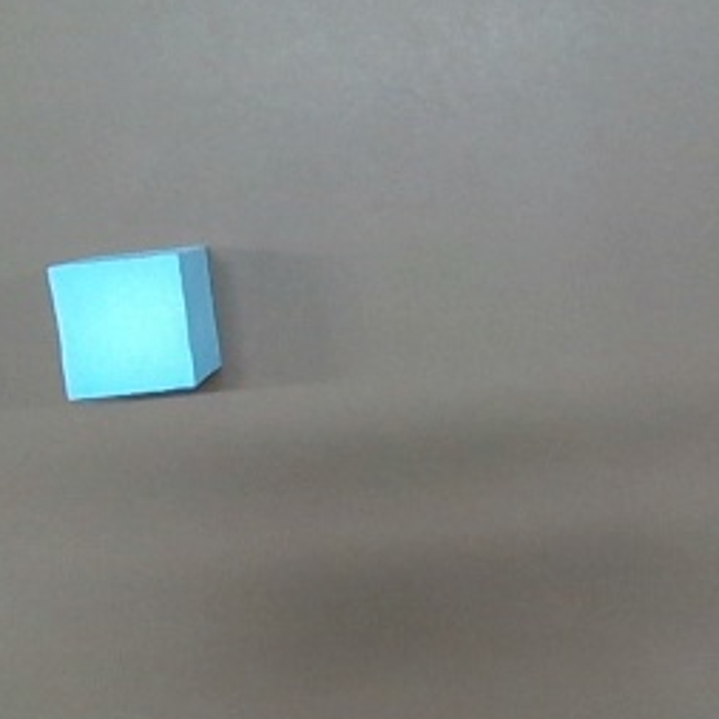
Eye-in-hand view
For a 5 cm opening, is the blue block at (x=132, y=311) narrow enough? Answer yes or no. no
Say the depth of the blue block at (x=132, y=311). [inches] 19.1 in
